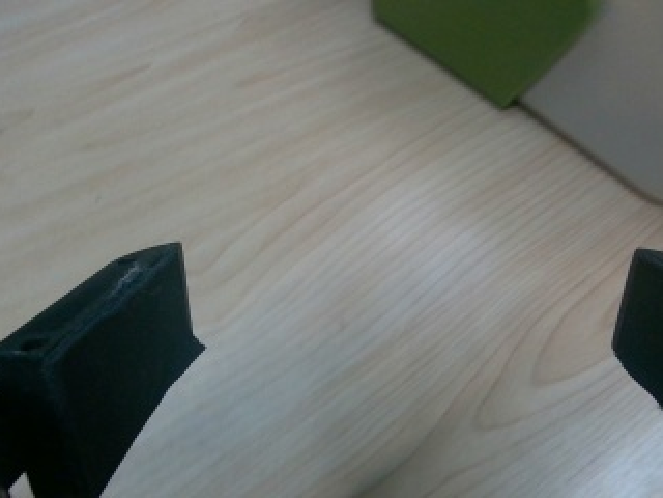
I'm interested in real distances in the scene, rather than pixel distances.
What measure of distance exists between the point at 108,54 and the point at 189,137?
108 millimetres

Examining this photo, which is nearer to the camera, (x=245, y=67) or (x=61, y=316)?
(x=61, y=316)

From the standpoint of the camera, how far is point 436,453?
15.3cm

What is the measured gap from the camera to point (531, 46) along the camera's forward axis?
20.4 centimetres

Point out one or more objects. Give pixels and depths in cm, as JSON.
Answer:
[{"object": "matte green lid", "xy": [485, 40], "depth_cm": 22.4}]

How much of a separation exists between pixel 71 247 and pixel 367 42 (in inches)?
8.12

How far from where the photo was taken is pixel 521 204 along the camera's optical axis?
0.206 metres

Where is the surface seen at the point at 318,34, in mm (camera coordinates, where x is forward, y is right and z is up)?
(294, -8, 140)

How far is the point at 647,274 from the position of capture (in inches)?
2.96

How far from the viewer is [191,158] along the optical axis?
0.240 meters

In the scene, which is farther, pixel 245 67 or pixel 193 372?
pixel 245 67

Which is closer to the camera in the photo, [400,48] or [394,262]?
[394,262]

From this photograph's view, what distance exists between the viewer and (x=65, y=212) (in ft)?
0.747

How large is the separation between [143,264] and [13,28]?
0.354 meters

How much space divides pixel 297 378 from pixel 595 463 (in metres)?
0.108

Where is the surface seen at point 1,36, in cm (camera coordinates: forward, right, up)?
(32.5, -22.8, 14.7)

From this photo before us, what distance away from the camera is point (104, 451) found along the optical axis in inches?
2.55

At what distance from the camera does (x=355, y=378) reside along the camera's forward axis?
0.556 feet
